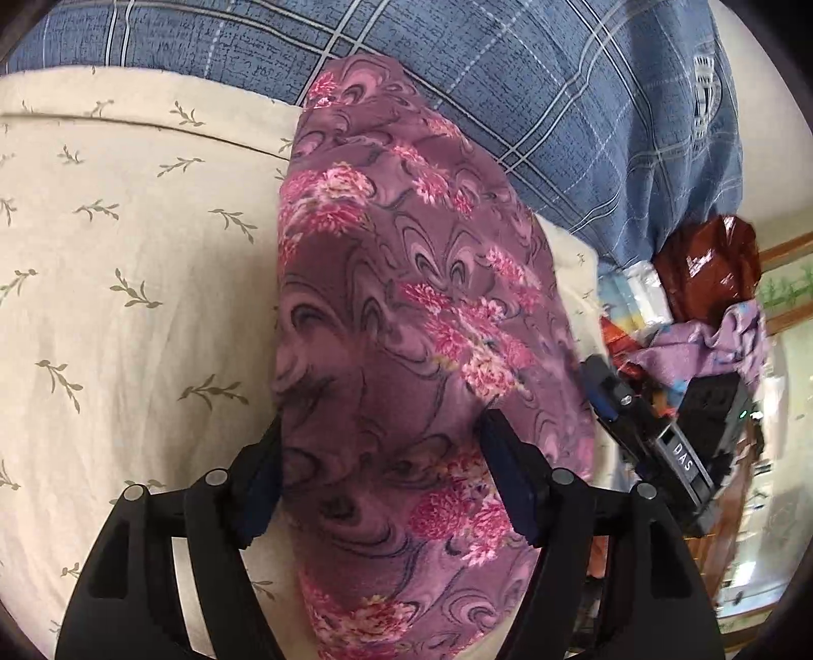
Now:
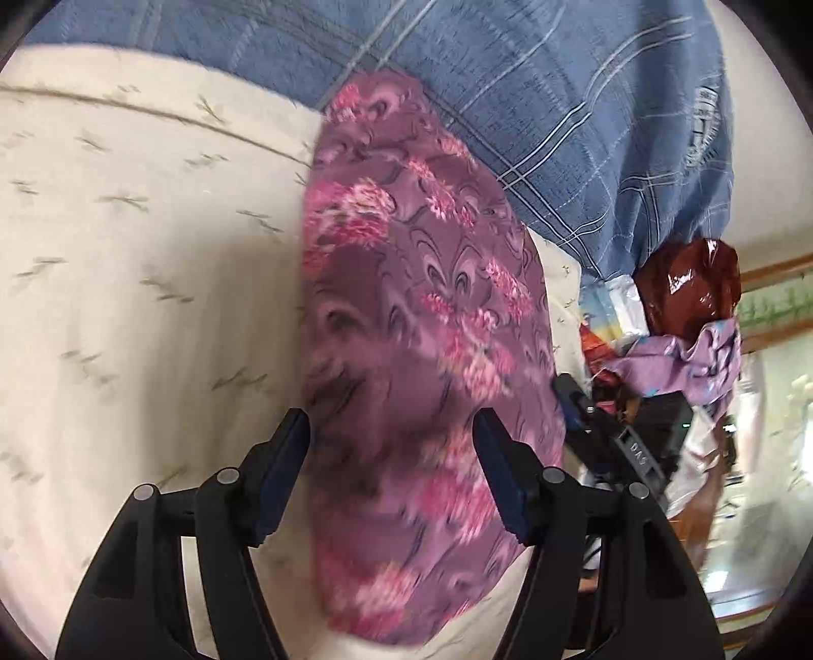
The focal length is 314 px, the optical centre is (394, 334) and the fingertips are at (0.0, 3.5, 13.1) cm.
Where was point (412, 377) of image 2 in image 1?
[393, 378]
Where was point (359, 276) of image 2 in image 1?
[328, 265]
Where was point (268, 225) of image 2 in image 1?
[242, 223]
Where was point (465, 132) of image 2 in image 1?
[456, 113]
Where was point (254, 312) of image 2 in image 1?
[227, 316]
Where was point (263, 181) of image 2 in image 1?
[238, 179]
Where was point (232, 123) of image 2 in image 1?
[207, 125]
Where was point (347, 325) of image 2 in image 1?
[314, 321]
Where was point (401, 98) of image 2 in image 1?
[378, 79]
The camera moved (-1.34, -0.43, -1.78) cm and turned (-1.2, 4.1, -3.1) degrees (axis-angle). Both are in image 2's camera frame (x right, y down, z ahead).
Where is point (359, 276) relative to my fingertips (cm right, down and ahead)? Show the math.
Same point in image 1: (328, 265)
Lens distortion: small
Without the rotation = (328, 265) rotated by (1.2, -4.1, 3.1) degrees = (308, 253)
Shift in x = 308 - 359 = -51 px
Pixels from centre = 308 - 394 = -86 px
Depth = (focal length × move right - pixels from centre × move ahead) / shift = (314 × (-1.34) - (-86) × (-1.78)) / (-51) = (-420.76 - 153.08) / (-51) = -573.84 / (-51) = 11.3 cm
Right of the camera = (x - centre x) × depth / focal length = (359 - 394) × 11.3 / 314 = -1.3 cm
Down from the camera = (y - centre y) × depth / focal length = (276 - 334) × 11.3 / 314 = -2.1 cm
From the fingertips = (right, down, depth) - fingertips = (-1.3, -2.1, 11.3) - (0.0, 3.5, 13.1) = (-1.3, -5.6, -1.8) cm
If I closed now, would that point be between the fingertips? no
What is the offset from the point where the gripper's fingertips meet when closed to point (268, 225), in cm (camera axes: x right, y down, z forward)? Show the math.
Same point in image 1: (242, 223)
Lens distortion: too large to triangulate
Estimated depth ≈ 13.6 cm
Right of the camera ≈ -6.1 cm
Down from the camera ≈ -5.3 cm
From the fingertips = (right, down, depth) - fingertips = (-6.1, -5.3, 13.6) - (0.0, 3.5, 13.1) = (-6.1, -8.8, 0.5) cm
If I closed now, would that point be between the fingertips? no
